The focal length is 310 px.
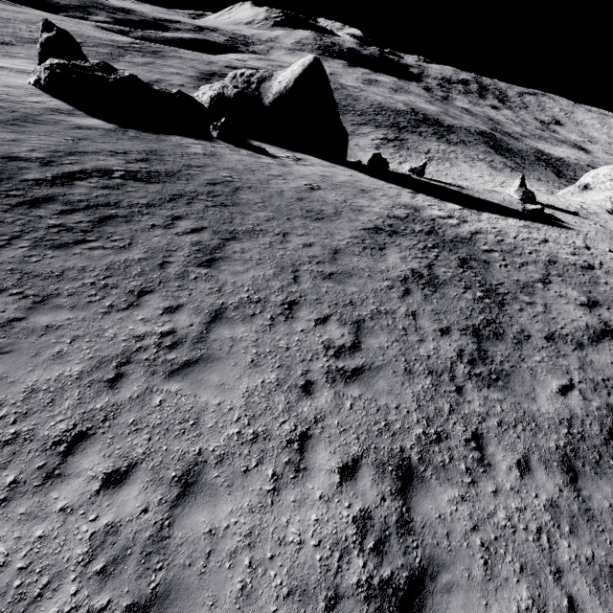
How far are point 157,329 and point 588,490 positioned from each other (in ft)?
34.4

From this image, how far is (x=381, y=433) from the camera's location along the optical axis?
6.75 meters

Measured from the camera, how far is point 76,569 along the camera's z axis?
14.0ft

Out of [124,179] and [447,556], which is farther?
[124,179]

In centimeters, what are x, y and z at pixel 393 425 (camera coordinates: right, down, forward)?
(196, 270, 695)

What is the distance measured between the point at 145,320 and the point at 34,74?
913 inches

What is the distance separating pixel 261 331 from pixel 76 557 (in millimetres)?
5255

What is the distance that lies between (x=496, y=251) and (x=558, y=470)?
1141cm

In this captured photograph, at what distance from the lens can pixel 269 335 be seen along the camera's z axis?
8195mm

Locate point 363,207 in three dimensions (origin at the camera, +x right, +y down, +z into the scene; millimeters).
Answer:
(2981, -5185, 16031)

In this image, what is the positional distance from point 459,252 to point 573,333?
5.45 metres

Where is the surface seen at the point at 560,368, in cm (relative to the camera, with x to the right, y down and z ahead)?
(801, 195, 966)

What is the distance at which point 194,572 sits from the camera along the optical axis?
4.48 m

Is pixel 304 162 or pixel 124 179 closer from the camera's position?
pixel 124 179

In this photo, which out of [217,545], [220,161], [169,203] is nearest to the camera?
[217,545]

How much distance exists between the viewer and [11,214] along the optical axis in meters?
9.53

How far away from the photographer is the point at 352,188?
18.4 m

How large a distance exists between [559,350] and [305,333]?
8.81 m

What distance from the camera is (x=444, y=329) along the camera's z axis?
993cm

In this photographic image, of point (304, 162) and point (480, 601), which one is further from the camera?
point (304, 162)

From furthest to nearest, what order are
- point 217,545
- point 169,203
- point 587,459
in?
point 169,203, point 587,459, point 217,545

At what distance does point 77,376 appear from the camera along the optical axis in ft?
20.7

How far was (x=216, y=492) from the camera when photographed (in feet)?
17.3
